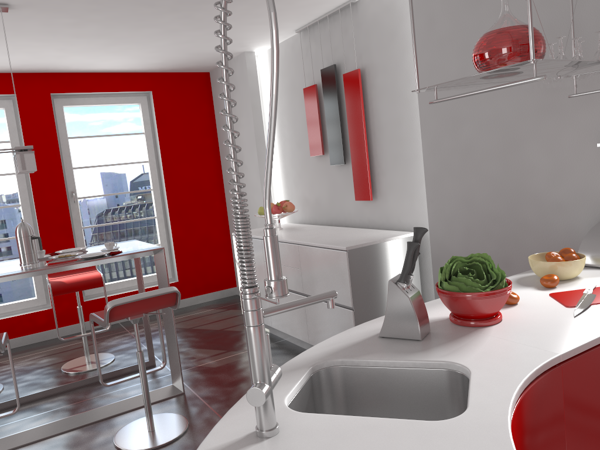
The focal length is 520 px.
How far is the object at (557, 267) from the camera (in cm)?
202.7
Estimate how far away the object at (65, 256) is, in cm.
341.7
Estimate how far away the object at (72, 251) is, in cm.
370.1
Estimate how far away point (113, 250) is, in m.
3.510
